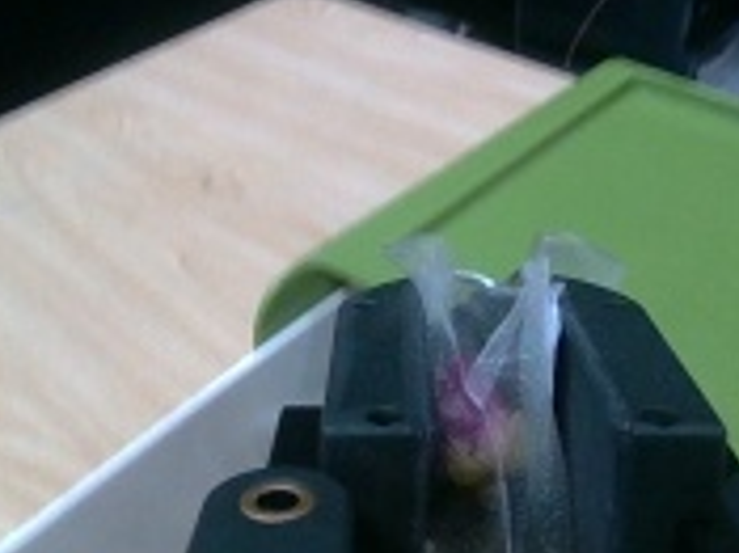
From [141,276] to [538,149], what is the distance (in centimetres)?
22.6

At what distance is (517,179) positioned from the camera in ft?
0.738

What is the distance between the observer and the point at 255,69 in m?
0.554

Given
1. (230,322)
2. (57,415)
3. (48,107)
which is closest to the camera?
(57,415)

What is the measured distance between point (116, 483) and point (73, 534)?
12 mm

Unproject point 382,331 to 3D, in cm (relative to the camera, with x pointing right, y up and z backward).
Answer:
(0.1, -0.6, -9.4)

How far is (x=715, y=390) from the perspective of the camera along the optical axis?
0.166 metres

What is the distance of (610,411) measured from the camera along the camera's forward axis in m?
0.078

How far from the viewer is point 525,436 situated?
8.9 cm

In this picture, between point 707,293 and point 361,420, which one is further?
point 707,293

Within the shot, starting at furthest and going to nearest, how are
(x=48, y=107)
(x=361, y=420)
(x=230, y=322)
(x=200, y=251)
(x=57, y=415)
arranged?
(x=48, y=107)
(x=200, y=251)
(x=230, y=322)
(x=57, y=415)
(x=361, y=420)

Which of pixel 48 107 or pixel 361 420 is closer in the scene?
pixel 361 420

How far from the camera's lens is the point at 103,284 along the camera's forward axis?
15.77 inches

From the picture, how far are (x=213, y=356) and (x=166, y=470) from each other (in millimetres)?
182

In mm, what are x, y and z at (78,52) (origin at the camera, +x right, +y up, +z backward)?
(-357, 273, -1145)

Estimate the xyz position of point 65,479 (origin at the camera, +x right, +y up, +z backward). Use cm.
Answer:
(-10.6, -7.1, -31.8)

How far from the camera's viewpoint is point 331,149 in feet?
1.575

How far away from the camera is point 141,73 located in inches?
21.95

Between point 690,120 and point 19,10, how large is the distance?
97.5 centimetres

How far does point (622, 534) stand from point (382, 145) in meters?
0.416

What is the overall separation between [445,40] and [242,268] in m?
0.238

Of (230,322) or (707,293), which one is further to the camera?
(230,322)

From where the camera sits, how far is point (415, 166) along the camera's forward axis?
465 millimetres
